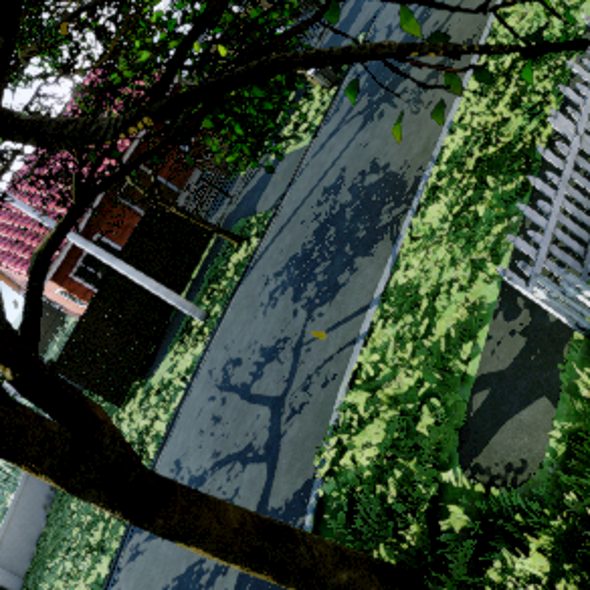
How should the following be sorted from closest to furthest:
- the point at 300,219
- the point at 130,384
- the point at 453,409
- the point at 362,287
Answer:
the point at 453,409, the point at 362,287, the point at 300,219, the point at 130,384

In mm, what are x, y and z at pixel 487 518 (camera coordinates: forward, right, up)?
(7265, 1883, -2110)

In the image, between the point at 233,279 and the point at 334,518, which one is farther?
the point at 233,279

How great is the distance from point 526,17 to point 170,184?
1793 centimetres

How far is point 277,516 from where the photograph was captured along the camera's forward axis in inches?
414

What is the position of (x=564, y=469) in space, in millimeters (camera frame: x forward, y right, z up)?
(6743, 2474, -1523)

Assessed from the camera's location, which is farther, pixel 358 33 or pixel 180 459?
pixel 358 33

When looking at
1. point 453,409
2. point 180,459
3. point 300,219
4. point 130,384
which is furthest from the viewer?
point 130,384

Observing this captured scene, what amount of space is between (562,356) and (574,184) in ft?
7.58

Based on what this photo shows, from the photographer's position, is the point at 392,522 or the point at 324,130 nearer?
the point at 392,522

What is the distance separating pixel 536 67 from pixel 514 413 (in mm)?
5835

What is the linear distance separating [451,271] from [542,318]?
6.48 ft

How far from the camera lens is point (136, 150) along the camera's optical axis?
85.6ft

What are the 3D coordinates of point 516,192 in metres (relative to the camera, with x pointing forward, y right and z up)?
(8.98, 2.99, 1.45)

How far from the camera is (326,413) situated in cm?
1080

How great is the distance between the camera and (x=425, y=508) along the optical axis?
7.92 meters

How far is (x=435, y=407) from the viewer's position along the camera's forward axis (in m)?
8.47

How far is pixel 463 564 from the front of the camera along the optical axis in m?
7.30

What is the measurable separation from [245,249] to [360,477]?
10342mm

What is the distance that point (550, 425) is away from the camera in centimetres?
708

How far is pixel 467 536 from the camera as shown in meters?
7.39

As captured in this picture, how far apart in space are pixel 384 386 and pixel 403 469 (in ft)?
5.05

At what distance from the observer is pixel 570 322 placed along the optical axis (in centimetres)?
689
